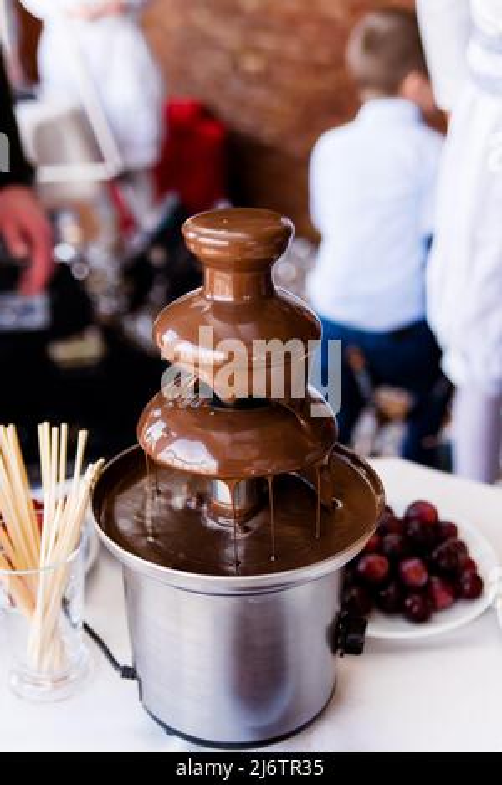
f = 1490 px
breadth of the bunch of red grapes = 10.8cm
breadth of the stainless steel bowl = 22.9cm
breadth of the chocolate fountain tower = 20.4cm
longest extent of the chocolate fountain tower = 37.9cm
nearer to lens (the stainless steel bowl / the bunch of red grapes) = The stainless steel bowl
